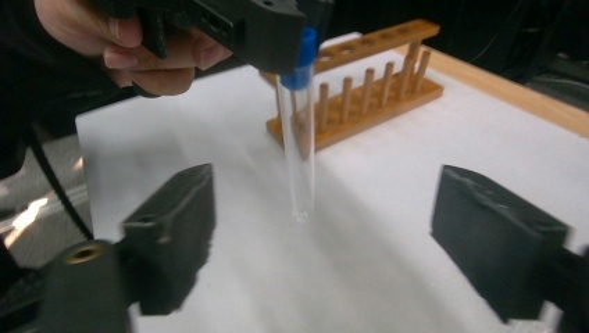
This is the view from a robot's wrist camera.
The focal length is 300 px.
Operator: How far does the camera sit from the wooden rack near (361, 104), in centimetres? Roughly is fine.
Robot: 36
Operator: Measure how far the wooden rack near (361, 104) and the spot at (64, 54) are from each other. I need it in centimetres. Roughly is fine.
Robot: 28
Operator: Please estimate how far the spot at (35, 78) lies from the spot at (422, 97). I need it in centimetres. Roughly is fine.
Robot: 39
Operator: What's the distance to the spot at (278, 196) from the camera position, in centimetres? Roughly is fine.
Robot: 30
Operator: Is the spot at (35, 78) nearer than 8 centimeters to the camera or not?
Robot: No.
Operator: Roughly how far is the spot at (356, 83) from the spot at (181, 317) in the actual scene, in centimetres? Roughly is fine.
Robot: 37
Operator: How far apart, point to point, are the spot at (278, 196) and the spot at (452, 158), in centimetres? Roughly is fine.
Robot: 19
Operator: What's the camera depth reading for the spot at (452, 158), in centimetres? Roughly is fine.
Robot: 33
